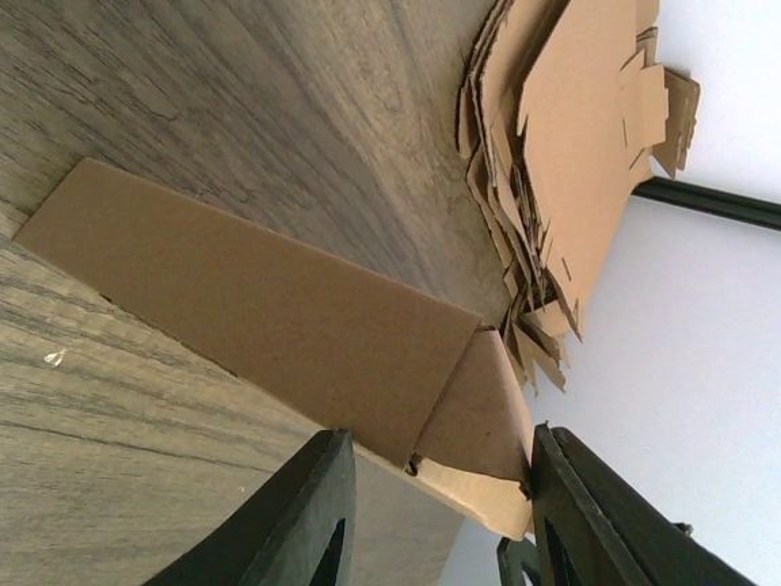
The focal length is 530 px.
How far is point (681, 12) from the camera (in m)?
0.574
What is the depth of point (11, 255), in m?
0.145
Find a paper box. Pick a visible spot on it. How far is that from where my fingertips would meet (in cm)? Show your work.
Where the fingertips would meet: pixel (442, 458), depth ≈ 9.5 cm
Paper box: pixel (369, 356), depth ≈ 10.1 cm
Forward = object depth - fingertip depth = 10.1 - 9.5 = 0.6 cm
Right of the fingertips ≈ -1.4 cm
Down from the fingertips ≈ -1.7 cm
Distance = √(forward² + right² + down²) = √(0.6² + (-1.4)² + (-1.7)²) = 2.3 cm
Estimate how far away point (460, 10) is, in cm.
31.3
